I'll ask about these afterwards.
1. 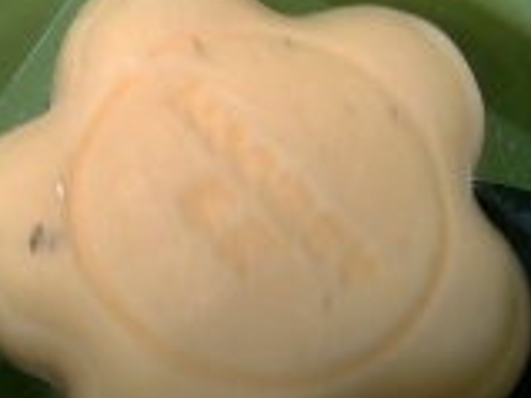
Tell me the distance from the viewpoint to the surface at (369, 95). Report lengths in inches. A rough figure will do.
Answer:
~3 inches
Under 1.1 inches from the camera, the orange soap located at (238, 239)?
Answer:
nope
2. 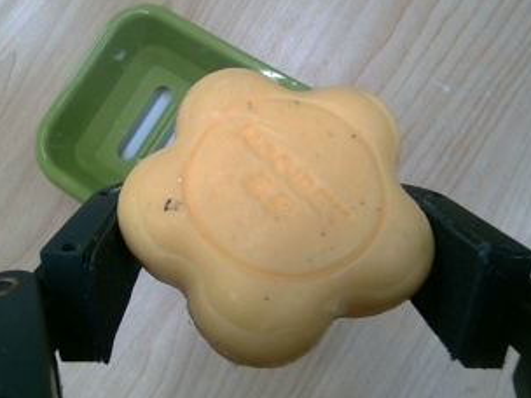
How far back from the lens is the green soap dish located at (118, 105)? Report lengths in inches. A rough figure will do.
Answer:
~7 inches
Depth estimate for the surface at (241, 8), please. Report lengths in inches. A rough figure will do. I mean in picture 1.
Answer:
~3 inches
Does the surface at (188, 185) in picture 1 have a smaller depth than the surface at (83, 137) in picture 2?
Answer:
yep
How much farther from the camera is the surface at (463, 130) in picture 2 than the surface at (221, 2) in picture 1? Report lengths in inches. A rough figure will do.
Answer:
5 inches
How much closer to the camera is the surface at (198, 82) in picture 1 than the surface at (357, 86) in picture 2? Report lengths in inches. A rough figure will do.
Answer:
5 inches
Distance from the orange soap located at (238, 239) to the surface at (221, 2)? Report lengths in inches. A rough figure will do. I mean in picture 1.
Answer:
~1 inch
